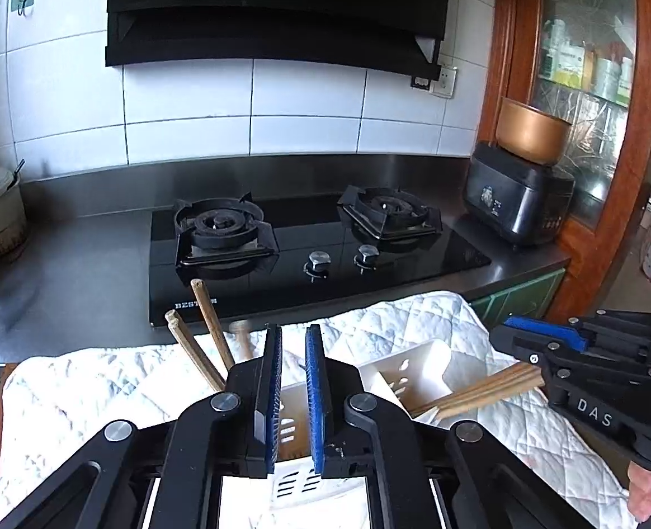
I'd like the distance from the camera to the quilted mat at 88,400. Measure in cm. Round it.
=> 33
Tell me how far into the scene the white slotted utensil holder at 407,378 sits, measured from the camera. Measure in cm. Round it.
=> 32
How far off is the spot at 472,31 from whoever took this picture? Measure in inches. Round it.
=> 36
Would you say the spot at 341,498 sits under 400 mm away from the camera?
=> yep
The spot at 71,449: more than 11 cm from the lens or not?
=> yep
